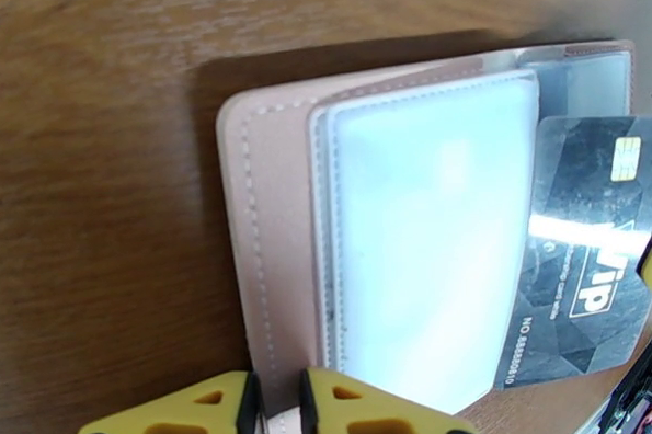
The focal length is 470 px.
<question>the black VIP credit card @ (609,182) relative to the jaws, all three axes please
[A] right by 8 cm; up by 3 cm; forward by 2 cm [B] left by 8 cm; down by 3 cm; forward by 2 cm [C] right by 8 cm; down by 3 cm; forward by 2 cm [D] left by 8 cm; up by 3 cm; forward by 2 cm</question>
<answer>[A] right by 8 cm; up by 3 cm; forward by 2 cm</answer>
